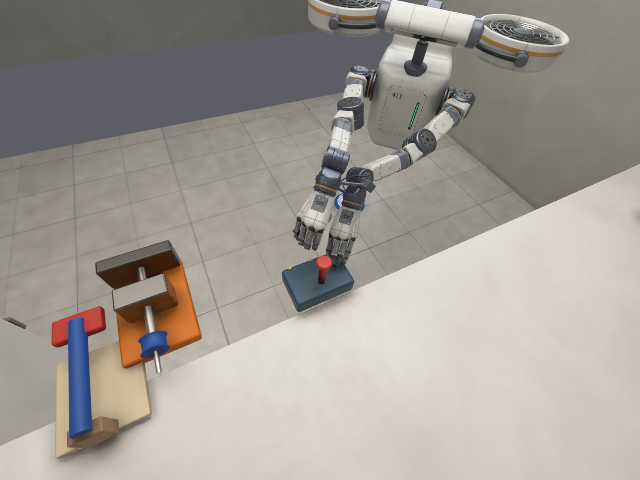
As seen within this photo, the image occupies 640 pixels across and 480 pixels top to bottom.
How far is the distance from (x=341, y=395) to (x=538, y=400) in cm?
49.4

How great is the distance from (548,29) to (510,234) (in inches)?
28.08

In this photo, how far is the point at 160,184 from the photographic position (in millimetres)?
2320

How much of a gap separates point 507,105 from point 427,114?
1834mm

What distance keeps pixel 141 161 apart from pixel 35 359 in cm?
169.4

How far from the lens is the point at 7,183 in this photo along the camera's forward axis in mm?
2222

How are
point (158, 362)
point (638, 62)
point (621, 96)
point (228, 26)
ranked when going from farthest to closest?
point (228, 26) → point (621, 96) → point (638, 62) → point (158, 362)

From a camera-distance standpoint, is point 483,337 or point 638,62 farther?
point 638,62

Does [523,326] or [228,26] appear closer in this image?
[523,326]

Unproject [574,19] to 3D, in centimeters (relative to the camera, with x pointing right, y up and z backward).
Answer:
(159.4, 138.1, -183.4)

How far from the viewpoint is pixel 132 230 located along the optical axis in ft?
6.710

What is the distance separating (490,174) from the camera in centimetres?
266.5

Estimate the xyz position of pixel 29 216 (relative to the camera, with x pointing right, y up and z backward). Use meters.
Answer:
(-2.040, 0.165, -2.057)

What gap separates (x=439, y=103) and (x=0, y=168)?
3.203 meters

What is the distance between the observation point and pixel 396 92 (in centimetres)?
103.0

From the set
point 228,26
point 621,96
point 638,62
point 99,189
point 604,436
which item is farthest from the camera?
point 228,26

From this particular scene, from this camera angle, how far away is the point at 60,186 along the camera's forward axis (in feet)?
7.346

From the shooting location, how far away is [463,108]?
969mm

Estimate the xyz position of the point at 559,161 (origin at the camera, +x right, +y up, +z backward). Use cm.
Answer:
(177.0, 58.0, -216.5)

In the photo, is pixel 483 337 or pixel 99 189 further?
pixel 99 189

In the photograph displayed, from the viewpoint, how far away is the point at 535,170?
2338mm

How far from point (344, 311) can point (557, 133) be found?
2305mm

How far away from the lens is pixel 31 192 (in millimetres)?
2185
